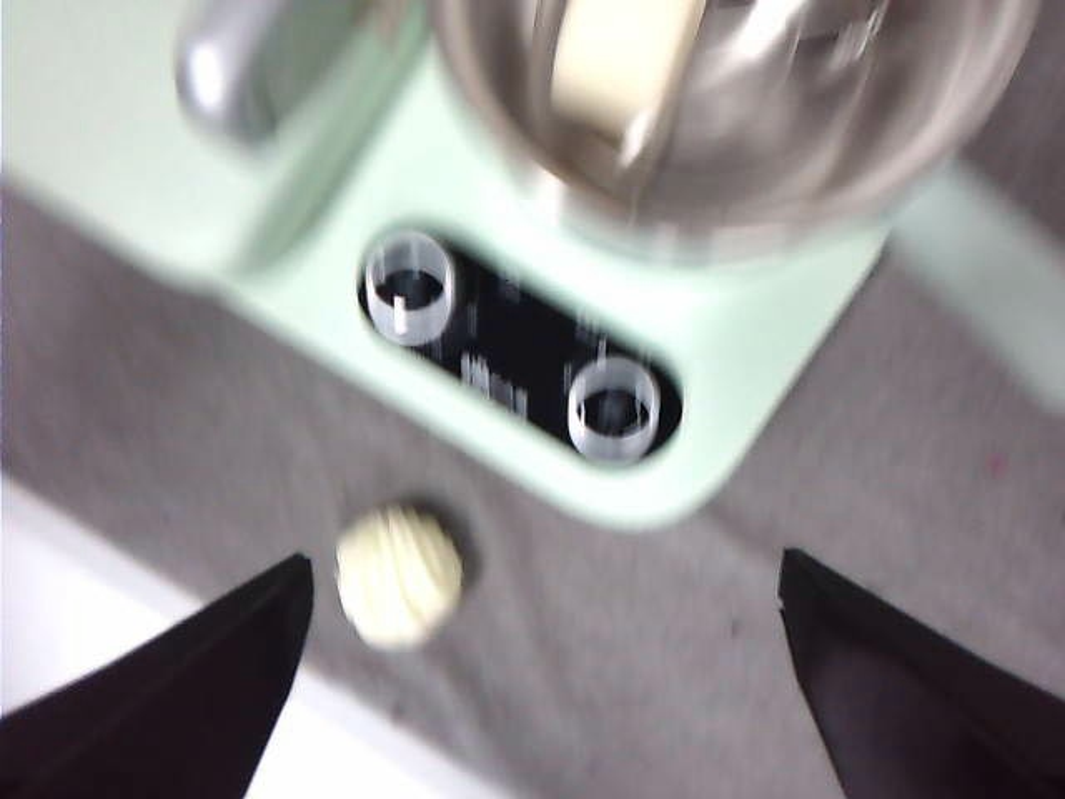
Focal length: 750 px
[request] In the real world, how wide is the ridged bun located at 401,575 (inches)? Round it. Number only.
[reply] 2
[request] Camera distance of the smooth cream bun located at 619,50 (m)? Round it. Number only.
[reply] 0.21
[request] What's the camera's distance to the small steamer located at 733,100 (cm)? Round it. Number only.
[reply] 24
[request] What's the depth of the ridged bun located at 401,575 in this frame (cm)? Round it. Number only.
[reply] 32
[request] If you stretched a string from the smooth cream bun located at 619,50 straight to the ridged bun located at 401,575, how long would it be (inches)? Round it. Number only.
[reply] 9
